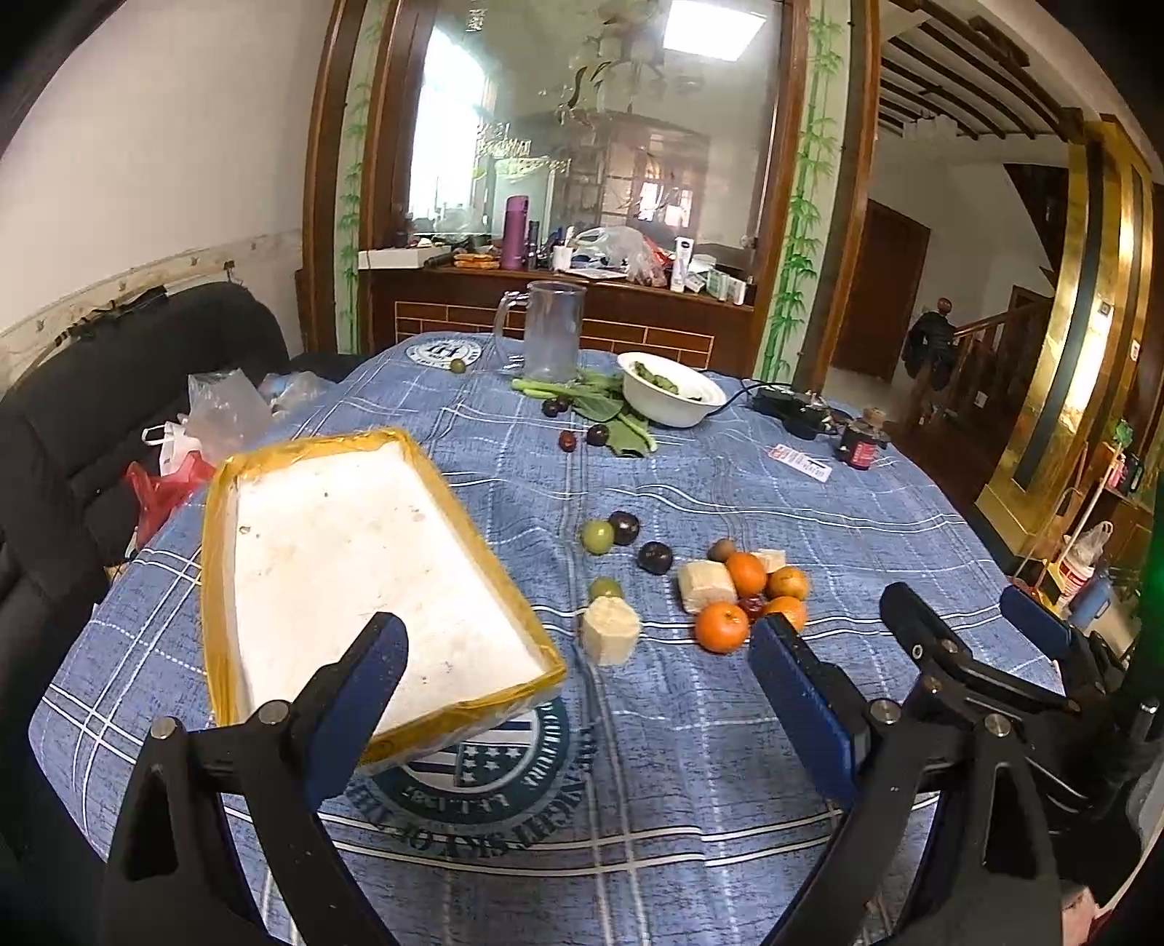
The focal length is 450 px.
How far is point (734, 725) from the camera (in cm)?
22.5
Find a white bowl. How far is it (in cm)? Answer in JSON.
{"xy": [689, 408], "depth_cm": 52.4}
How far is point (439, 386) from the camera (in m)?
0.58
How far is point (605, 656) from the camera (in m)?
0.25
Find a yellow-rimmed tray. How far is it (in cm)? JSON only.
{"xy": [321, 533], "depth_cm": 31.6}
